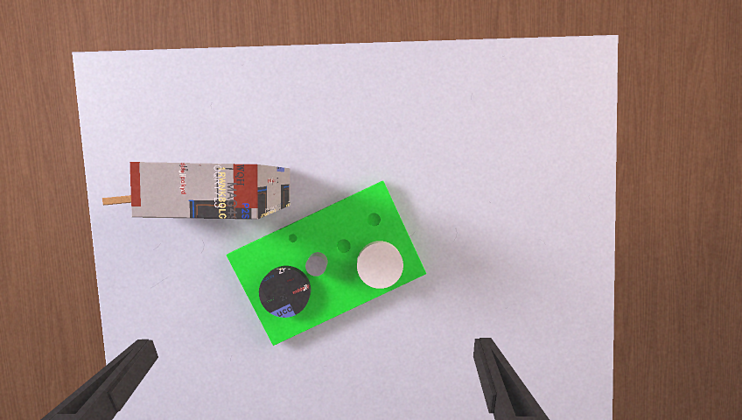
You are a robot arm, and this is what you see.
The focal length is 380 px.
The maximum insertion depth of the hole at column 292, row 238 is 0.3 cm.
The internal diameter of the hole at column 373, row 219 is 1.3 cm.
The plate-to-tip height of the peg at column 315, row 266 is 1.8 cm.
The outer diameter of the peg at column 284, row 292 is 4.8 cm.
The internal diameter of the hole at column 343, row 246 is 1.3 cm.
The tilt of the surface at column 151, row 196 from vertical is 90°.
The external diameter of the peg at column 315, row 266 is 1.9 cm.
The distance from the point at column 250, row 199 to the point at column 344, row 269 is 14.4 cm.
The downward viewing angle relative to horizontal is 85°.
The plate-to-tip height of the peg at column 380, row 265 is 1.1 cm.
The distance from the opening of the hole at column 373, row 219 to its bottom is 0.3 cm.
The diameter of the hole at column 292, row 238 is 0.8 cm.
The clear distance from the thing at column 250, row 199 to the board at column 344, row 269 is 1.6 cm.
